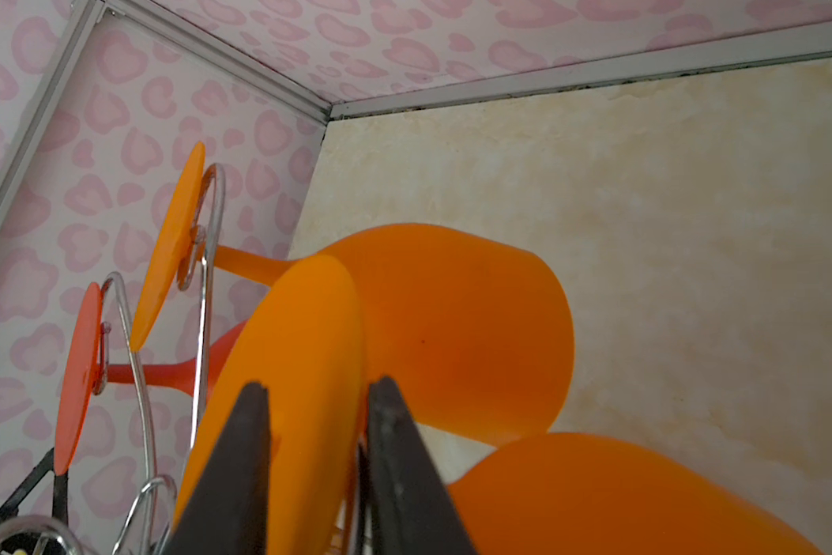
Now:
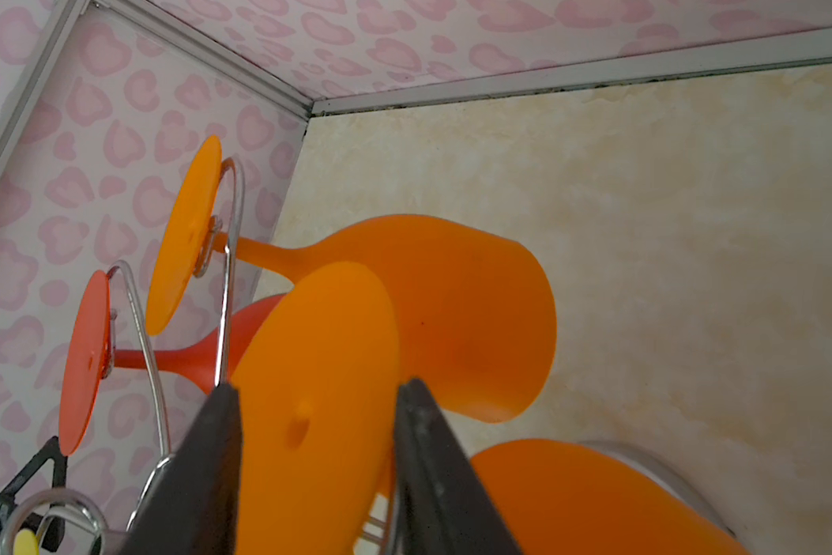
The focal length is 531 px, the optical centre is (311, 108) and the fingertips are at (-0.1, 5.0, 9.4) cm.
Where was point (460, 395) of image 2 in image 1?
[463, 417]
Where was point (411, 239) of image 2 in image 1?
[410, 249]
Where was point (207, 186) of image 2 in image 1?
[190, 198]
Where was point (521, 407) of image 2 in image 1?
[540, 427]
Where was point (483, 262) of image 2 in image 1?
[488, 273]
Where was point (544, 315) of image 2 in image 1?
[560, 328]
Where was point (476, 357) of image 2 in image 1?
[482, 377]
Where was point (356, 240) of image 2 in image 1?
[357, 248]
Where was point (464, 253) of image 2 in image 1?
[468, 263]
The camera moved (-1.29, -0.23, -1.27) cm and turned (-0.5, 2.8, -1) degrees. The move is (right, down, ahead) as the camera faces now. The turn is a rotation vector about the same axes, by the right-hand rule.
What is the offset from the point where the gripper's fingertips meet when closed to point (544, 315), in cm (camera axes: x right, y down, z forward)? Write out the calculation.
In image 1: (560, 328)
Lens distortion: small
Without the rotation = (560, 328) rotated by (0.5, -2.8, 1) degrees = (525, 322)
Parallax in x = 525 - 544 = -19 px
Pixels from centre = 525 - 311 = 214 px
Depth = (focal length · move right - pixels from centre · move ahead) / parallax = (531 · (-1.29) - 214 · (-1.27)) / (-19) = (-684.99 - (-271.78)) / (-19) = -413.21 / (-19) = 21.7 cm
Right of the camera ≈ 9.5 cm
Down from the camera ≈ 7.9 cm
From the fingertips = (right, down, depth) - fingertips = (9.5, 7.9, 21.7) - (-0.1, 5.0, 9.4) = (9.6, 2.9, 12.3) cm
Between the fingers? no
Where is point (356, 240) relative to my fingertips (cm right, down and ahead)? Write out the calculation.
In image 1: (357, 248)
Lens distortion: small
Without the rotation = (357, 248) rotated by (0.5, -2.8, 1) degrees = (328, 243)
Parallax in x = 328 - 356 = -28 px
Pixels from centre = 328 - 311 = 17 px
Depth = (focal length · move right - pixels from centre · move ahead) / parallax = (531 · (-1.29) - 17 · (-1.27)) / (-28) = (-684.99 - (-21.59)) / (-28) = -663.4 / (-28) = 23.7 cm
Right of the camera ≈ 2.0 cm
Down from the camera ≈ 5.5 cm
From the fingertips = (right, down, depth) - fingertips = (2.0, 5.5, 23.7) - (-0.1, 5.0, 9.4) = (2.1, 0.5, 14.3) cm
Between the fingers? no
